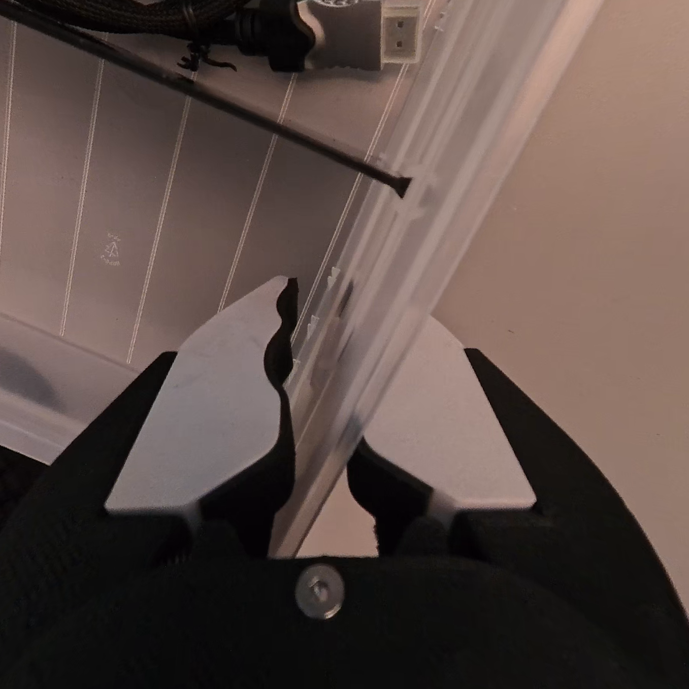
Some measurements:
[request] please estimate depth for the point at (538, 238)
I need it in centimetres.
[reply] Around 15.0 cm.
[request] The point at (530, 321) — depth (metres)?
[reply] It's about 0.165 m away.
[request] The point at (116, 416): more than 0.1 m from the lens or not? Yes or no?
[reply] no
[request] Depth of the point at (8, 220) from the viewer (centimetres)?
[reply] The point at (8, 220) sits about 16.6 cm away.
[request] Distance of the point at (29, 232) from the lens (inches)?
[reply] Approximately 6.6 in.
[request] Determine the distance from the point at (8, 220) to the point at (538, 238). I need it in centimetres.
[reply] They're about 21.8 cm apart.
